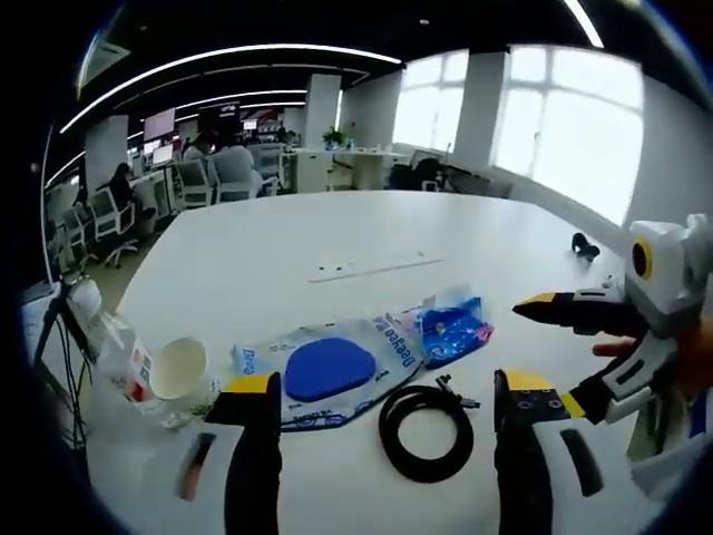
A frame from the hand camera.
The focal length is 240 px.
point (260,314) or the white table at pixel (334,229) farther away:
white table at pixel (334,229)
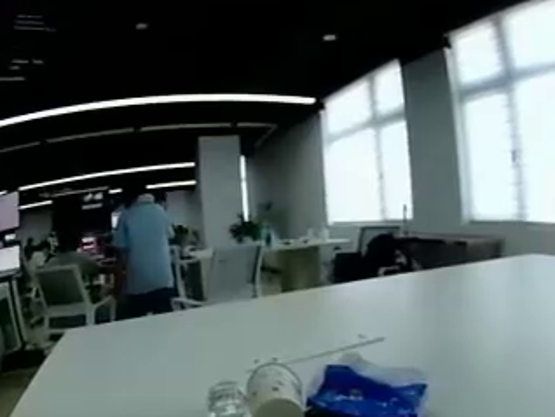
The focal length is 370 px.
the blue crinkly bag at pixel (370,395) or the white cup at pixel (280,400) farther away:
blue crinkly bag
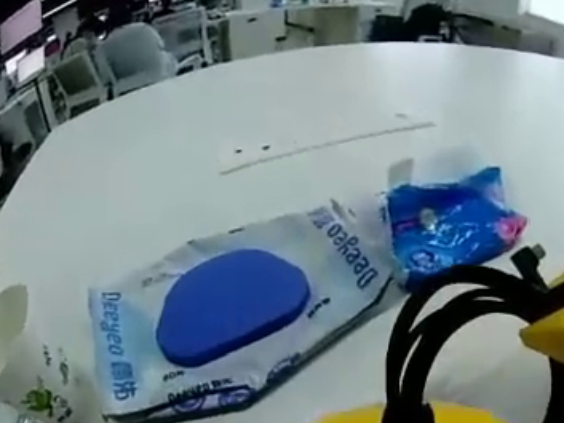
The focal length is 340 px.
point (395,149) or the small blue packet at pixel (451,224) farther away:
point (395,149)
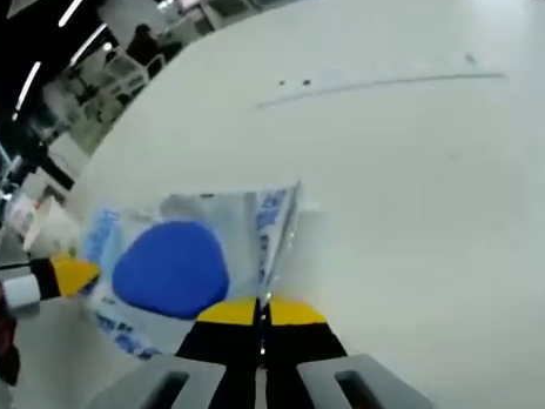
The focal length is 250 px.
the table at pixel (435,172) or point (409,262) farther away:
table at pixel (435,172)
